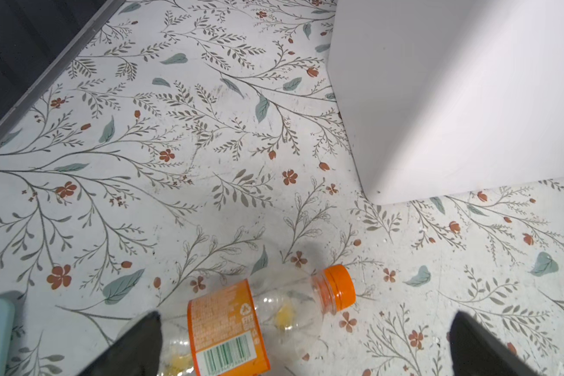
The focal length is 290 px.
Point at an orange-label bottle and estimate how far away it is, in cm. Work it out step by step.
Location: (230, 359)
Endpoints: (191, 348), (260, 330)
Size in pixels = √((260 − 191)² + (348 − 330)²) = 71 px
Actual size ≈ 4.1 cm
Depth = focal length × actual size / size in pixels = 290 × 4.1 / 71 = 16.7 cm
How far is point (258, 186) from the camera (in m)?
0.294
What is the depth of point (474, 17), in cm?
13.2
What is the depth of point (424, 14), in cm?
16.6
